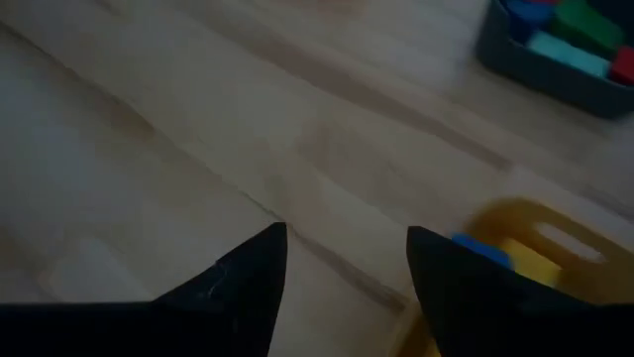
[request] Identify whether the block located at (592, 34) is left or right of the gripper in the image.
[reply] Right.
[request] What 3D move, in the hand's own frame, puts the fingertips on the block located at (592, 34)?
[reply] Right: 0.208 meters, then up: 0.076 meters, then forward: 0.187 meters.
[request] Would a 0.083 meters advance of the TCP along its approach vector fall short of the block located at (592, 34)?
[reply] Yes.
